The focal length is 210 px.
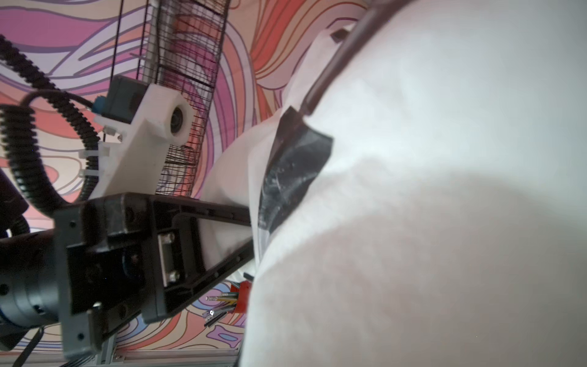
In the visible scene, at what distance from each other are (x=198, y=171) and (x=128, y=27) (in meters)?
0.275

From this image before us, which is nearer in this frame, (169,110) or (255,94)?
(169,110)

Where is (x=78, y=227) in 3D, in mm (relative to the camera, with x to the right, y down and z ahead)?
(-112, 23, 112)

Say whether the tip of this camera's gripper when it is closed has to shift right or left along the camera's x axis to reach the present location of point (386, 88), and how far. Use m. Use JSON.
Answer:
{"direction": "right", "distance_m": 0.025}

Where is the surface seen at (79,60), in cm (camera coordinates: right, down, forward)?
(-36.6, -20.5, 36.9)

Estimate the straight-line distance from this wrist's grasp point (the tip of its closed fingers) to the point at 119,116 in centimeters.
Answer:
17.5

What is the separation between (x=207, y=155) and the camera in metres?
0.485

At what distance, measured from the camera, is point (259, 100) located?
47.3 centimetres

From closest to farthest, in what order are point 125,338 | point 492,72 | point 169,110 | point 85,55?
point 492,72 < point 169,110 < point 85,55 < point 125,338

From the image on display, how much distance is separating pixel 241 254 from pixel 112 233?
80 mm

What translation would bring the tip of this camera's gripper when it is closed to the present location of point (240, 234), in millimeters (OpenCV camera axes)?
(-32, -13, 64)

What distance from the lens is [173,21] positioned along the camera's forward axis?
377 millimetres

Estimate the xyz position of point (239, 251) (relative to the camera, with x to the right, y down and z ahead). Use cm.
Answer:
(-3.3, 4.8, 15.4)

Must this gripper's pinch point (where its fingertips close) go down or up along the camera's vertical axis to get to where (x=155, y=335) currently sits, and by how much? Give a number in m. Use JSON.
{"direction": "down", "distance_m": 0.359}

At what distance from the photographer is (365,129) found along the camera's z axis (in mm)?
51

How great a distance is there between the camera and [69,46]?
14.16 inches

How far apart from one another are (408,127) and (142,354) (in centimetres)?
83.5

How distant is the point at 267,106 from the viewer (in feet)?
1.583

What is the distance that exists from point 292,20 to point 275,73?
0.334ft

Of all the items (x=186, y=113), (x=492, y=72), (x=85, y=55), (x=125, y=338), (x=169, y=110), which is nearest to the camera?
(x=492, y=72)

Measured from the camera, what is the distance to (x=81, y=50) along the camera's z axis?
1.196ft

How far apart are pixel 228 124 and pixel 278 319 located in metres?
0.460

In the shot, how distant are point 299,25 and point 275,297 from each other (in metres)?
0.522

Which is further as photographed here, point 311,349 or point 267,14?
point 267,14

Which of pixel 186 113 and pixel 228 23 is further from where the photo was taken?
pixel 228 23

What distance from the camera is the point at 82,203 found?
4.54 inches

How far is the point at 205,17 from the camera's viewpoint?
38.8 cm
